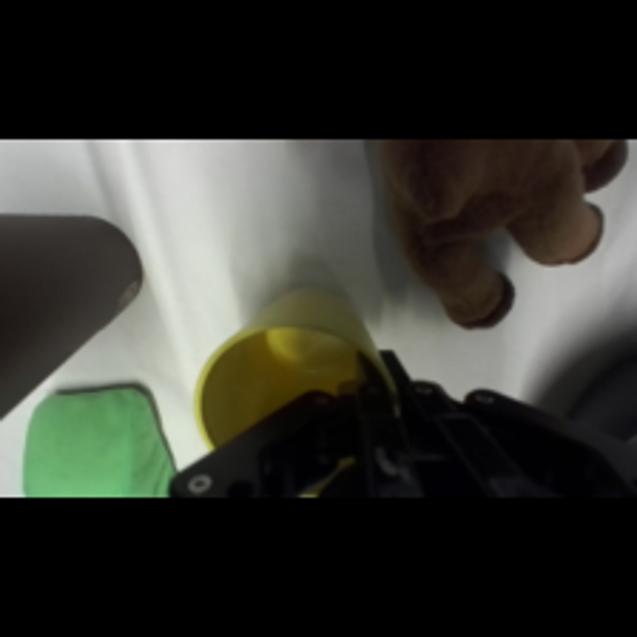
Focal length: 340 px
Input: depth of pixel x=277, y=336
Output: Its depth is about 19.7 cm.
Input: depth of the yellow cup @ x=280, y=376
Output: Its depth is about 19.2 cm.
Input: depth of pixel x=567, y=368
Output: Its depth is about 19.9 cm.
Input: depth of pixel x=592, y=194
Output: Its depth is about 16.5 cm.
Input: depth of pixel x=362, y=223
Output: Its depth is about 18.0 cm.
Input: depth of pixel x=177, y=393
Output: Its depth is about 22.9 cm.
